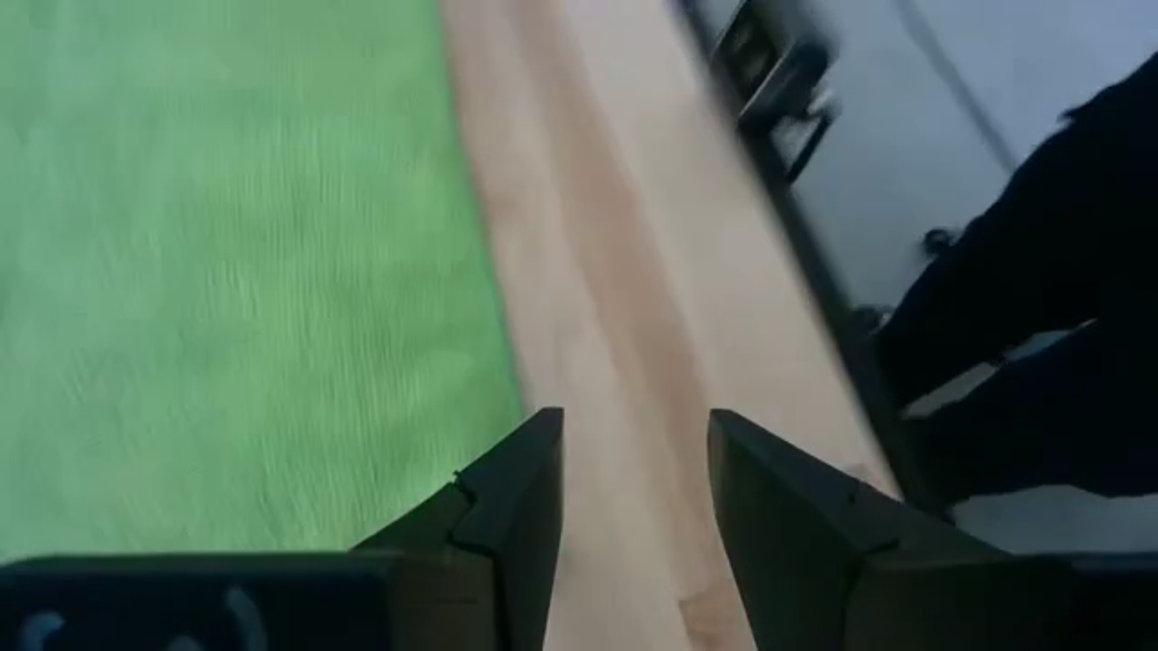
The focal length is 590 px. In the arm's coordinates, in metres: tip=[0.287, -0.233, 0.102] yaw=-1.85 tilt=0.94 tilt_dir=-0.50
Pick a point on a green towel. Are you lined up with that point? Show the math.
Green towel: at (259, 377)
Where the gripper would land, going straight down: (534, 541)
Offset right in the image ~ -0.092 m
Offset up in the image ~ 0.044 m
Image right, in the arm's axes = (cos(yaw), sin(yaw)) = (cos(-1.85), sin(-1.85)) = (-0.276, -0.961)
Image up, in the arm's axes = (-sin(yaw), cos(yaw)) = (0.961, -0.276)
Move = offset right * image right + offset up * image up = -0.092 * (-0.276, -0.961) + 0.044 * (0.961, -0.276) = (0.068, 0.076) m
Goal = tip + move = (0.287, -0.233) + (0.068, 0.076) = (0.355, -0.157) m
Distance to move = sqrt(0.068**2 + 0.076**2) = 0.102 m
Lined up (within 0.02 m)? 0.102 >= 0.02, so no
